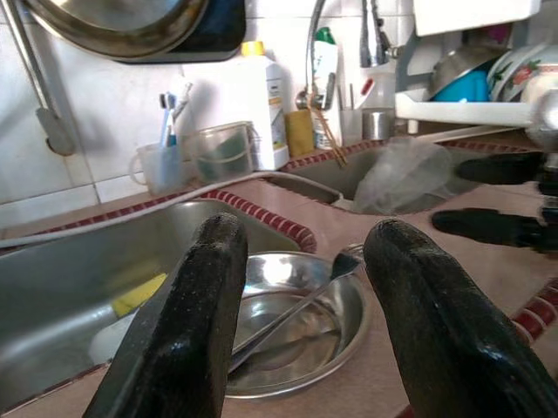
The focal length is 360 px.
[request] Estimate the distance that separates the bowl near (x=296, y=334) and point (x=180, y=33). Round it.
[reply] It comes to 50 centimetres.
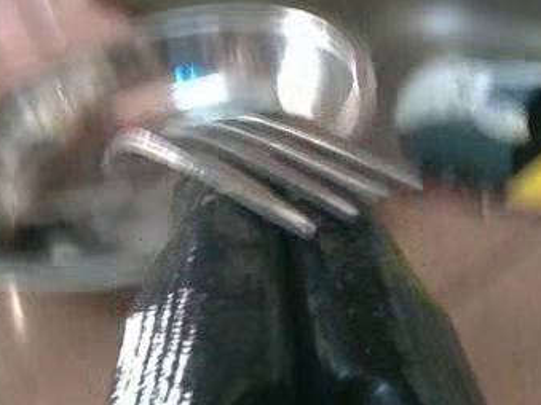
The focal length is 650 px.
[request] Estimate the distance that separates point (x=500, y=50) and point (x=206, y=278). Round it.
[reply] It comes to 51 centimetres.
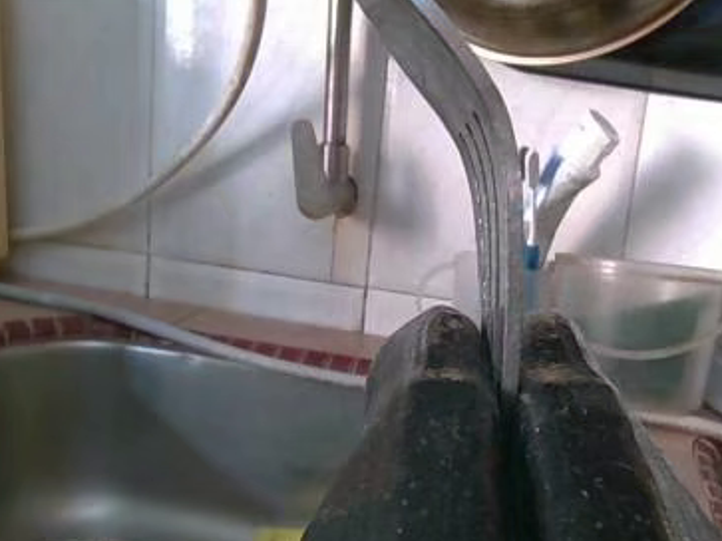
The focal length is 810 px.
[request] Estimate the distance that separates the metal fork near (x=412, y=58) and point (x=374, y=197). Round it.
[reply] It comes to 52 centimetres.
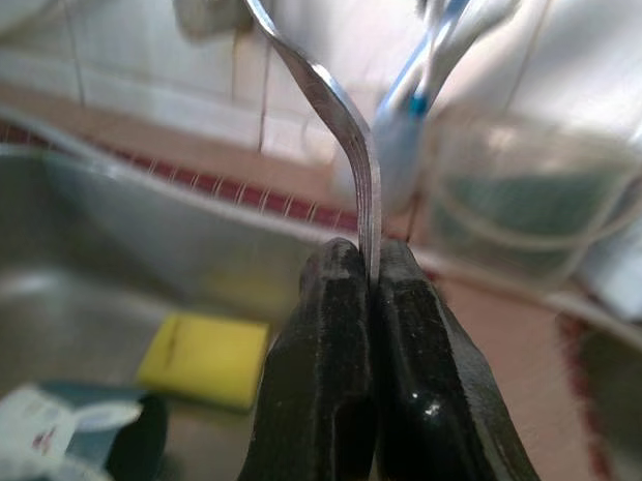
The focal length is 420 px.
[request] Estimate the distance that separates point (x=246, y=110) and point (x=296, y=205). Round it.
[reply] It comes to 11 centimetres.
